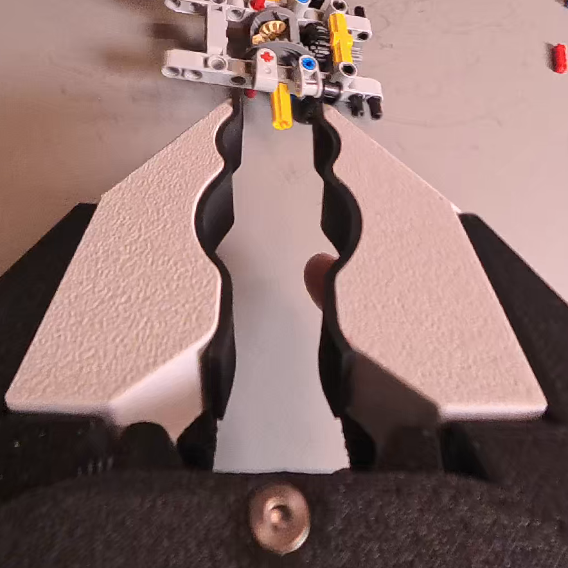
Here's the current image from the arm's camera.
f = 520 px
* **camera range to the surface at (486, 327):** 77mm
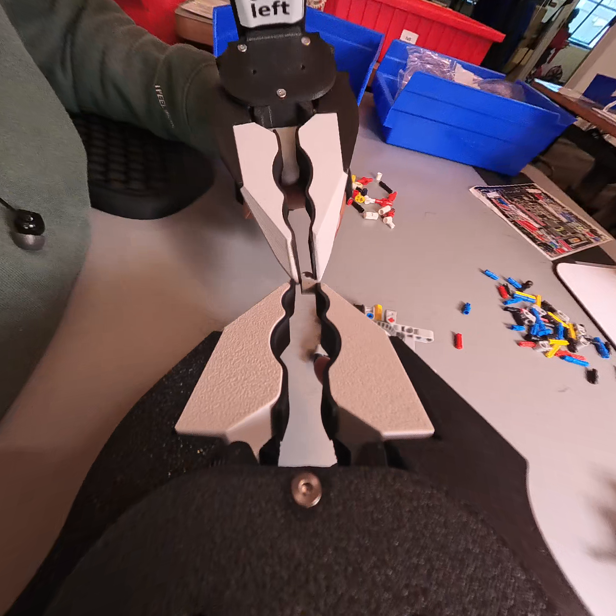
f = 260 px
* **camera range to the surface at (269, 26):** 160mm
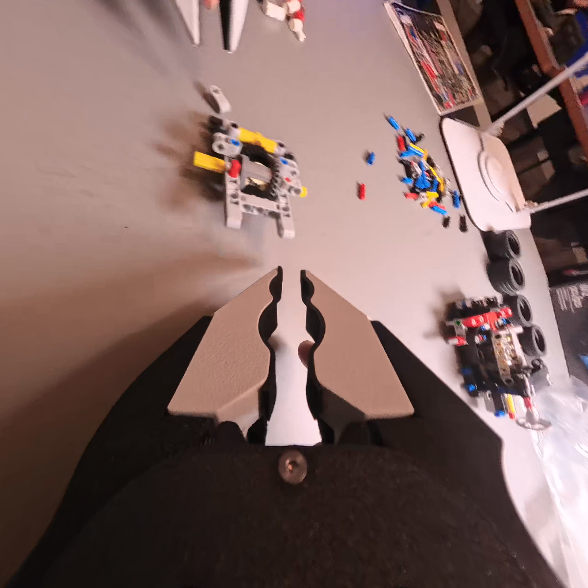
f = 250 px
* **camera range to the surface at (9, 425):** 96mm
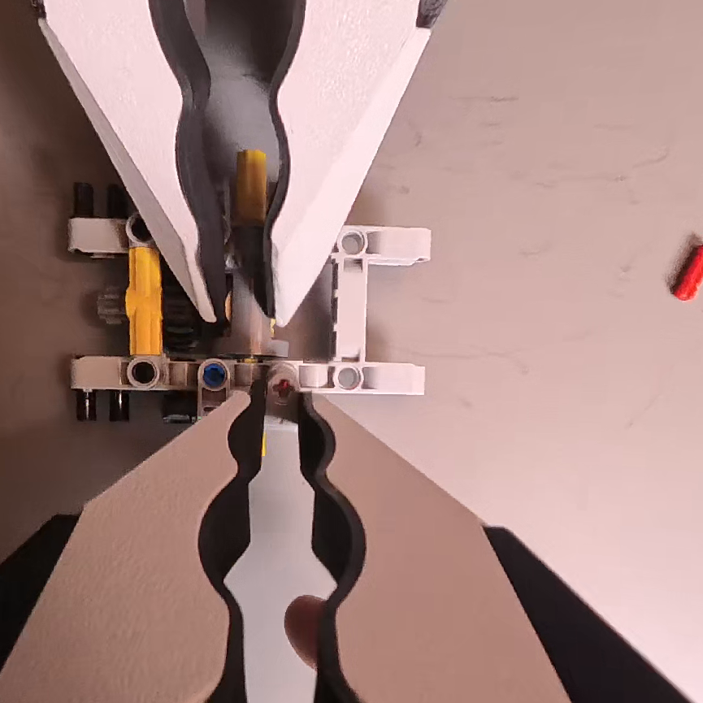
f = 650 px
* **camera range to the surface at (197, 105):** 126mm
